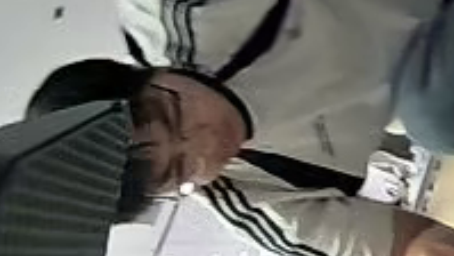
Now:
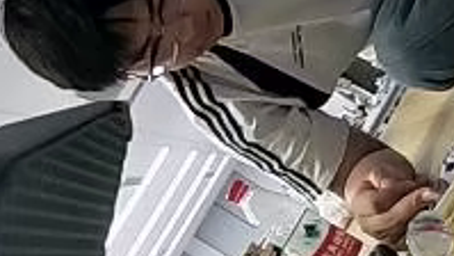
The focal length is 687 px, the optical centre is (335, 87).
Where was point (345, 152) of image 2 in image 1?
[393, 236]
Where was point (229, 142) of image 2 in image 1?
[273, 247]
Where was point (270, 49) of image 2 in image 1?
[296, 143]
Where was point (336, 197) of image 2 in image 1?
out of view
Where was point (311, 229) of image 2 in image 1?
out of view
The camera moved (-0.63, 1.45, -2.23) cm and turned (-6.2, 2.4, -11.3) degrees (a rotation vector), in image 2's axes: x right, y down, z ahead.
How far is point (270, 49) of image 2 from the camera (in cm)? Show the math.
Same point in image 1: (296, 143)
Lens distortion: small
Corrected for the turn = (296, 143) rotated by (6.2, -2.4, 11.3) degrees = (264, 57)
Disparity in y = 57 - 49 = 8 px, too small to triangulate
Depth by eye ≈ 103.6 cm
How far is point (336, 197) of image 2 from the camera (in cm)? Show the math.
Same point in image 1: out of view, so can't triangulate
Depth by eye ≈ 106.4 cm
